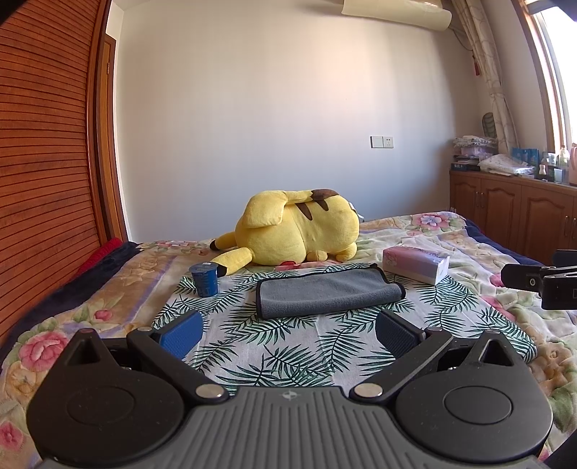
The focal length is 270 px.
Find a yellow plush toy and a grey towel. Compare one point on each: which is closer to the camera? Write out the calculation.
Yellow plush toy: at (311, 225), depth ≈ 77.5 cm
Grey towel: at (327, 292), depth ≈ 53.7 cm
Compare the depths: 53.7 < 77.5
Answer: grey towel
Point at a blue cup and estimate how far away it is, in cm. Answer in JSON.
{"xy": [203, 272], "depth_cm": 54.8}
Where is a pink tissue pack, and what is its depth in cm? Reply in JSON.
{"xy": [423, 266], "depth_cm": 54.4}
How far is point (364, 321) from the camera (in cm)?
43.8
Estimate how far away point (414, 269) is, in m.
0.564
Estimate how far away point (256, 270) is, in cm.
72.4
